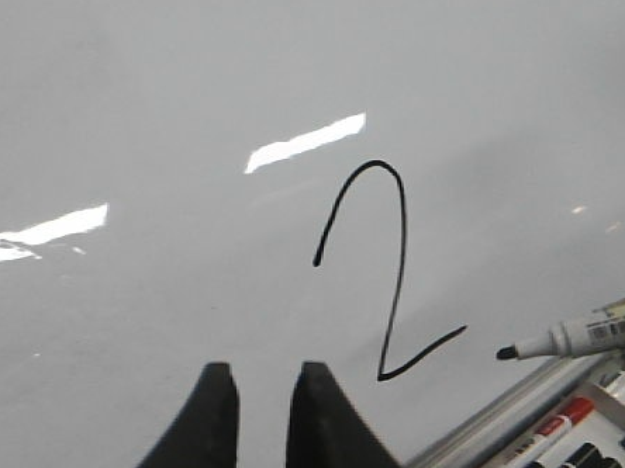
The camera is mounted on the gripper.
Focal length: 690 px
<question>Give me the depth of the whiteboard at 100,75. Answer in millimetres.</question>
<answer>268 mm.</answer>
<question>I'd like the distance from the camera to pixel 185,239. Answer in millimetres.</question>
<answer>281 mm.</answer>
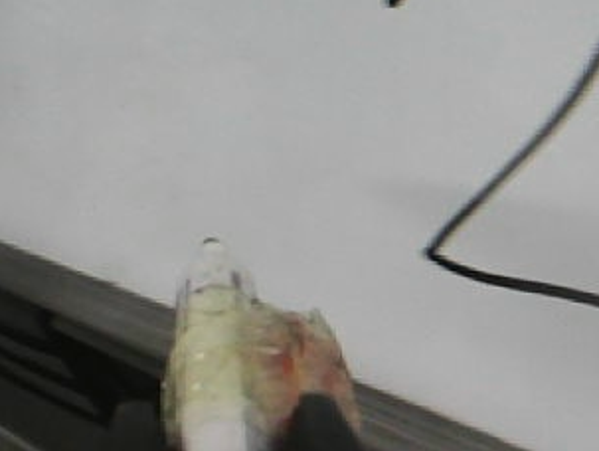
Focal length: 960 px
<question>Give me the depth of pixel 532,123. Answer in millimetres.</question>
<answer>238 mm.</answer>
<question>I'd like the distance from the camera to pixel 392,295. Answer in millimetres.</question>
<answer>275 mm.</answer>
